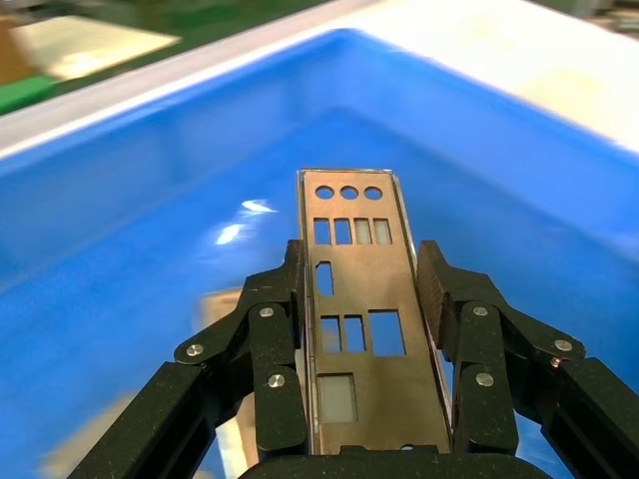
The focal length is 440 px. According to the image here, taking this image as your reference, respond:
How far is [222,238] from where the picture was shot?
0.289 metres

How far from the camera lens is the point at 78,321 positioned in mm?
239

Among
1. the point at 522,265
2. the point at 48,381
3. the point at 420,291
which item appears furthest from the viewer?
the point at 522,265

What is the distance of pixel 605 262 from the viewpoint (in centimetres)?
30.8

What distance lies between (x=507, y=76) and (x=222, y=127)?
371 millimetres

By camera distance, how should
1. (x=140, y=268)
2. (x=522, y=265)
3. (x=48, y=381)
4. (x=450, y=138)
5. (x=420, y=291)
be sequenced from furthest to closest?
(x=450, y=138) > (x=522, y=265) > (x=140, y=268) > (x=48, y=381) > (x=420, y=291)

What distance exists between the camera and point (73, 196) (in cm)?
25.3

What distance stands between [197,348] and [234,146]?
0.247 m

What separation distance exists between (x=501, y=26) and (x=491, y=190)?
352 millimetres

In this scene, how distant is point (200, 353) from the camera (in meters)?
0.107

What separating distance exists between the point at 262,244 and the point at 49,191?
123 mm

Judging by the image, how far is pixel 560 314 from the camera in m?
0.272

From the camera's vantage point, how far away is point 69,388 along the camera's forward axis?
0.214m

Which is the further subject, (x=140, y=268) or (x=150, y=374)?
(x=140, y=268)

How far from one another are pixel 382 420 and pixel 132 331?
161mm

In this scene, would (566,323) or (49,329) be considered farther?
(566,323)

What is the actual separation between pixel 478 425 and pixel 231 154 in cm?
28.8

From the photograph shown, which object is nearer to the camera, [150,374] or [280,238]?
[150,374]

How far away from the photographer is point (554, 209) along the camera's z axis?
0.338 meters

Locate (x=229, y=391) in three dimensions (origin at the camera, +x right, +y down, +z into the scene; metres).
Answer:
(-0.024, 0.040, 0.114)

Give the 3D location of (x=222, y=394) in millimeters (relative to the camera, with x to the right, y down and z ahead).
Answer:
(-25, 40, 112)

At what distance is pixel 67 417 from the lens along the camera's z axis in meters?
0.205

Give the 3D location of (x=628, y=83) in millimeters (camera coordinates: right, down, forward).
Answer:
(377, -191, 516)
